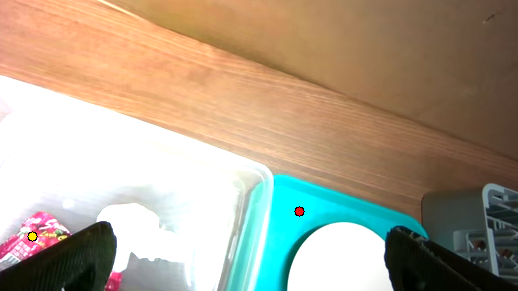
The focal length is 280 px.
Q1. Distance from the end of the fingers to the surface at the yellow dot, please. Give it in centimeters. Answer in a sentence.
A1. It measures 31.9cm.

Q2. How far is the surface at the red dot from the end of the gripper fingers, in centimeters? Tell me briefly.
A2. 34.4cm away.

